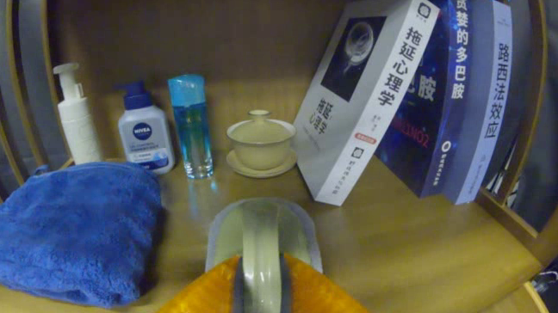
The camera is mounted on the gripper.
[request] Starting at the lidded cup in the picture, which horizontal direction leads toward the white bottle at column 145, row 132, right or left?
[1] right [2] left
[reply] [2]
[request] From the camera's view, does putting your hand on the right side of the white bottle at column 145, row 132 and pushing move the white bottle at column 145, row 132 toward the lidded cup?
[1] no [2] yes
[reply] [1]
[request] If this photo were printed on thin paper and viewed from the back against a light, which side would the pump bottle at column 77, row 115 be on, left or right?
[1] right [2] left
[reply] [1]
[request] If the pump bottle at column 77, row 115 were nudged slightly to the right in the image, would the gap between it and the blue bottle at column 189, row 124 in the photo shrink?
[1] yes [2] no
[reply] [1]
